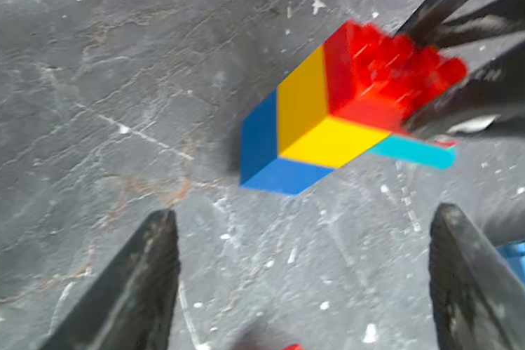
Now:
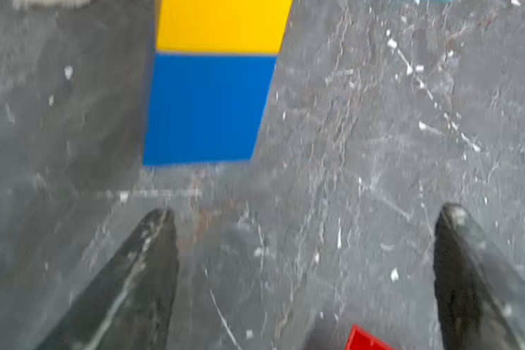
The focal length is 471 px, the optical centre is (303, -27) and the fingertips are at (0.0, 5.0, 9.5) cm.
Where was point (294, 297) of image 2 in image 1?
[243, 289]
